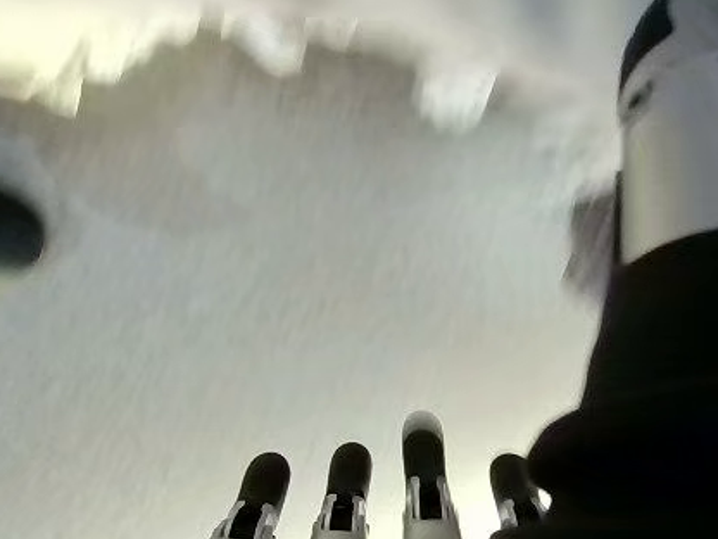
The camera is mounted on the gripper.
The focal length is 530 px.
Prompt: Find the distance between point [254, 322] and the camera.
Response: Roughly 16.9 inches.

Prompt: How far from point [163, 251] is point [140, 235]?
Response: It comes to 0.7 inches.

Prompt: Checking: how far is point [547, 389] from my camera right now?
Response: Approximately 25.5 inches.

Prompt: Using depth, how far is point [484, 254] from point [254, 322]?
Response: It's about 9.1 inches.

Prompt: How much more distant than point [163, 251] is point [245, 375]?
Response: Something like 2.6 inches.

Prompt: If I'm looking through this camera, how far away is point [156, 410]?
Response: Looks like 16.5 inches.

